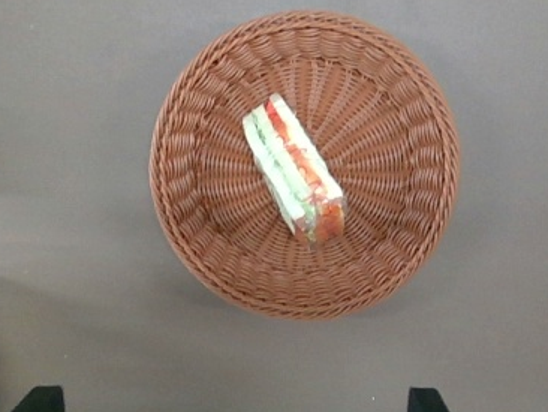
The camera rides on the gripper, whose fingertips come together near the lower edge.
The approach depth from the fingertips to the sandwich at pixel column 294, row 167 is about 35.3 cm.
The separation between the fingertips and the basket at pixel column 207, row 232 measures 43.8 cm.
To line the gripper up with the sandwich at pixel column 294, row 167 in its own frame, it must move 3.2 cm up.
The sideways correction needed to align the end effector with the sandwich at pixel column 294, row 167 is 2.3 cm to the right.
